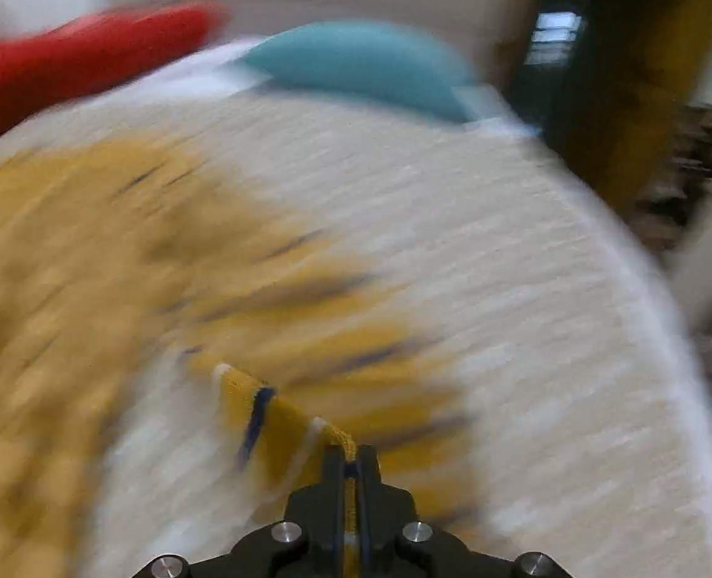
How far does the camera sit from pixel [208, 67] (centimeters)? About 70.5 centimeters from the camera.
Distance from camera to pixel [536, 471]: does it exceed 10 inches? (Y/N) N
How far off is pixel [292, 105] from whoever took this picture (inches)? 17.7 inches.
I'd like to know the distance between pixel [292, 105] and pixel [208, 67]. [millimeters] 439 millimeters
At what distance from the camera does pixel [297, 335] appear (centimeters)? Estimated at 18.3 centimeters.
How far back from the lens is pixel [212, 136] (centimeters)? Around 36.5 centimeters.
